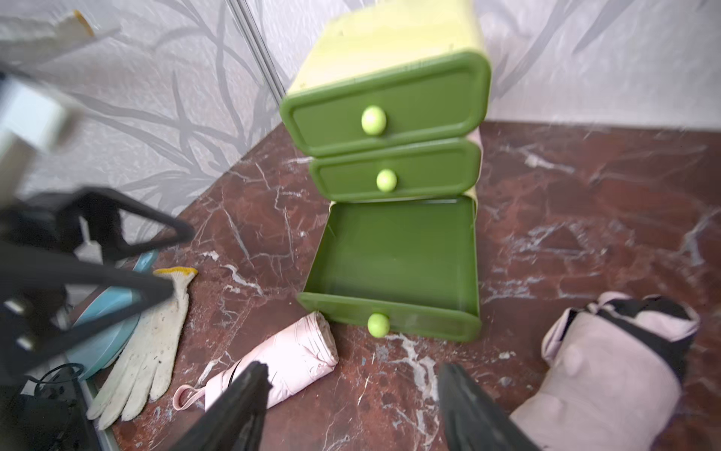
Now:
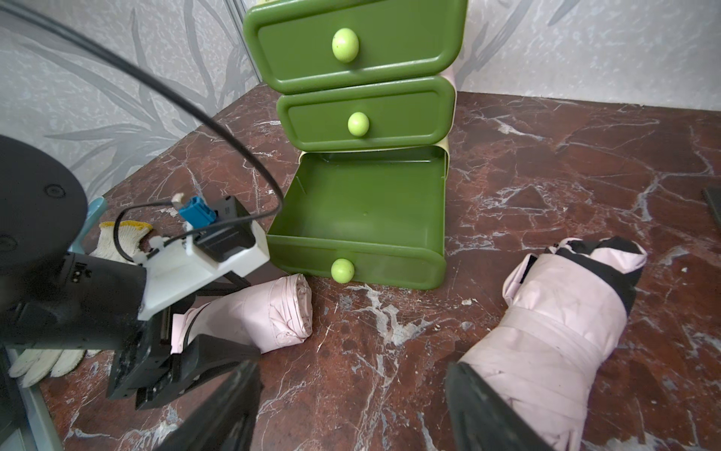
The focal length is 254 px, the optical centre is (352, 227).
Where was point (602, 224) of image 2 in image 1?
[646, 269]
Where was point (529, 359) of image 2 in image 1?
[576, 436]
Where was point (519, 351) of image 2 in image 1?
[564, 425]
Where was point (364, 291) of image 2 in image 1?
[399, 341]
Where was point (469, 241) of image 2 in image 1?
[503, 287]
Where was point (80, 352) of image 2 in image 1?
[144, 396]
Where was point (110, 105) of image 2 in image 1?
[156, 156]
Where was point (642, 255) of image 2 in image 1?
[693, 321]
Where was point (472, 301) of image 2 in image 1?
[510, 354]
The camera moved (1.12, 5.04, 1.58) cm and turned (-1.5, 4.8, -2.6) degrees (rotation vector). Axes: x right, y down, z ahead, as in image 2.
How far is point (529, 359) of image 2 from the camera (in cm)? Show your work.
In image 1: (576, 436)
Lens distortion: small, but non-square pixels can throw off triangulation
Depth ≈ 17.1 cm
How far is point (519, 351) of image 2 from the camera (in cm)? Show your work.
In image 1: (564, 425)
Lens distortion: small, but non-square pixels can throw off triangulation
Depth ≈ 17.6 cm
